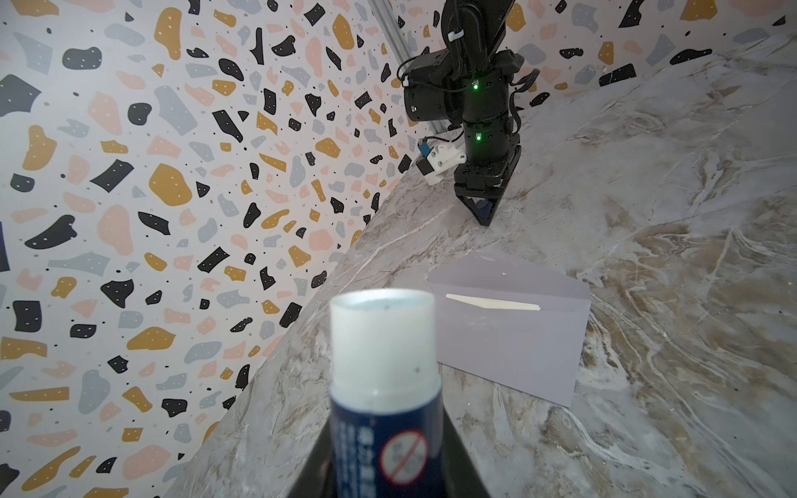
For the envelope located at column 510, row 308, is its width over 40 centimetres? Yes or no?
no
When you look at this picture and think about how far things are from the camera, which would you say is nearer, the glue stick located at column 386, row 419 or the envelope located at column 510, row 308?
glue stick
